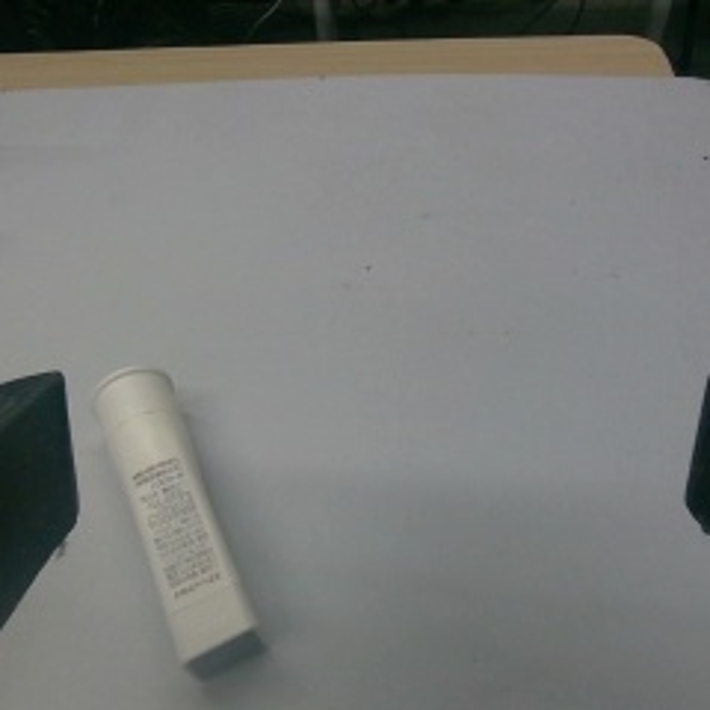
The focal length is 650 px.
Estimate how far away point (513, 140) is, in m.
0.30
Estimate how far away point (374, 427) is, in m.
0.21
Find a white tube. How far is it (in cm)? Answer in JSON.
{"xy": [208, 610], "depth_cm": 15.3}
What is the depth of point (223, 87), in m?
0.36
